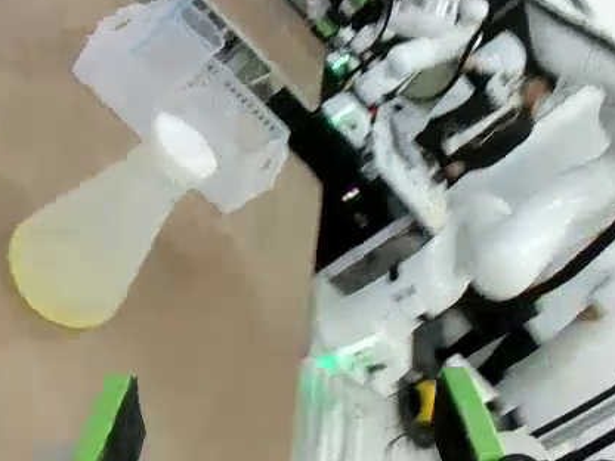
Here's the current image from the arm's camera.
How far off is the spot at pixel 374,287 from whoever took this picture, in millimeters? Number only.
912

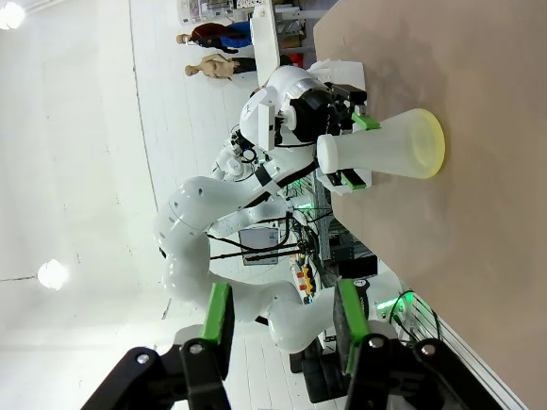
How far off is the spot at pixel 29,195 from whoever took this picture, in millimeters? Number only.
4073

